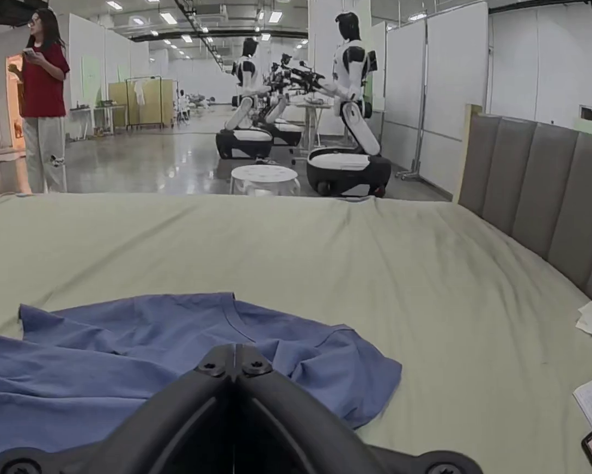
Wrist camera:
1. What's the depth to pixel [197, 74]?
About 6.491m from the camera.
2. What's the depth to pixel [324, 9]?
About 4.749m from the camera.
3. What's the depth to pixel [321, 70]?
About 5.204m from the camera.
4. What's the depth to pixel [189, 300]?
About 0.462m from the camera.
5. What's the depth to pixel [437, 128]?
About 2.840m from the camera.
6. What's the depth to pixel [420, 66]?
About 2.918m from the camera.
